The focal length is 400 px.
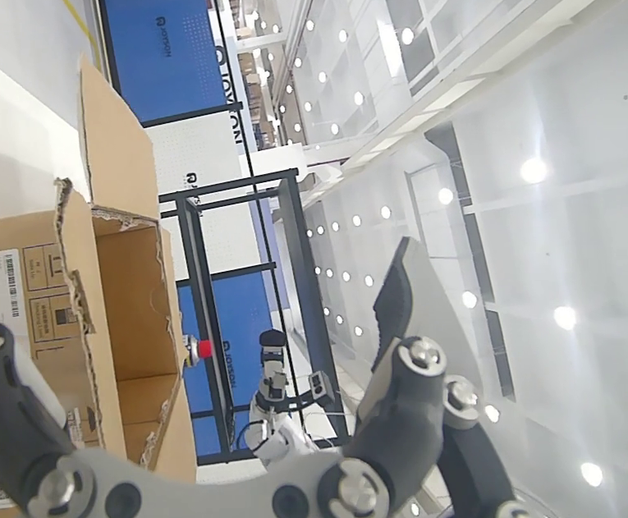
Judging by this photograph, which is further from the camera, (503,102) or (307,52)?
(307,52)

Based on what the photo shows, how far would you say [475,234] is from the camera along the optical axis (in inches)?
242.89

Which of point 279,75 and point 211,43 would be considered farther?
point 279,75

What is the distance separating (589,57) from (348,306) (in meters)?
5.054

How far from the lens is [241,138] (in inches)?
133.07

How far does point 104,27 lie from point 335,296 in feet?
19.646

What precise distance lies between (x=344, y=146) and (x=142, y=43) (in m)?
3.991

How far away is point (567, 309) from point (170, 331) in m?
5.438

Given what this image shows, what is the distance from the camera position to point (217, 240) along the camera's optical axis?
336.4 centimetres

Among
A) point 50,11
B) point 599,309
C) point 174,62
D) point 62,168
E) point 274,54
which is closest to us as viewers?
point 62,168

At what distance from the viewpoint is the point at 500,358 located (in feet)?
20.439

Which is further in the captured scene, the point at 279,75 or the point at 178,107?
the point at 279,75

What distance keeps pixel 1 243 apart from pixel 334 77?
6.913 m

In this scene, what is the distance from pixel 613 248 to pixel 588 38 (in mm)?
2115

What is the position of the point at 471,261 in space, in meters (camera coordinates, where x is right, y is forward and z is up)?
(2.178, 6.256, -0.018)

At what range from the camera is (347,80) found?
6.522m

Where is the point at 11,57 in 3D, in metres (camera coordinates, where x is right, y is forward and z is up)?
(-1.426, 1.513, 0.974)

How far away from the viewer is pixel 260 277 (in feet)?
11.248

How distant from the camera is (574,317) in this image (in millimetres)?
5032

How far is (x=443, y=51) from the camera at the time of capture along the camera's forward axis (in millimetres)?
5587

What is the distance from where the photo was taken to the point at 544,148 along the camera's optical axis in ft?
16.231

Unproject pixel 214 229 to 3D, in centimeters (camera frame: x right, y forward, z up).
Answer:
(-84.8, 335.2, 25.1)

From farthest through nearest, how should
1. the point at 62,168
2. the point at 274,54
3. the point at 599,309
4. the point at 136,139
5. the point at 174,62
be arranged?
the point at 274,54, the point at 599,309, the point at 174,62, the point at 62,168, the point at 136,139
